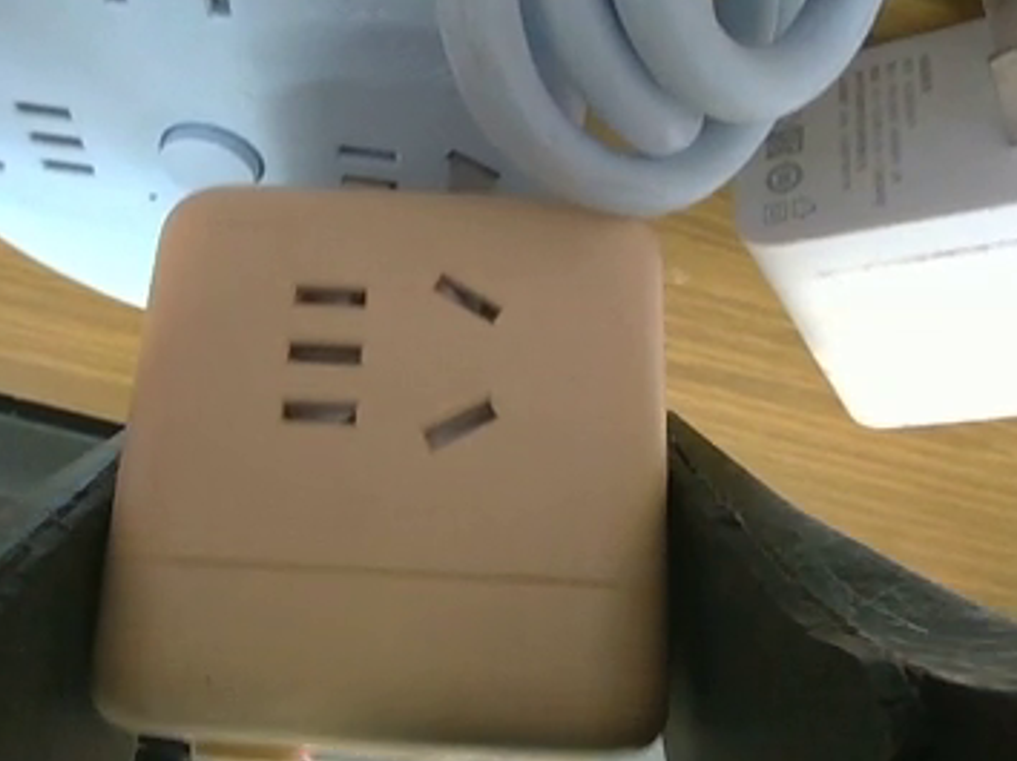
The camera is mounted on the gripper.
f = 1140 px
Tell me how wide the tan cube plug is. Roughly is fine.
6 cm
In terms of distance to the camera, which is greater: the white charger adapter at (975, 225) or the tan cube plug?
the white charger adapter
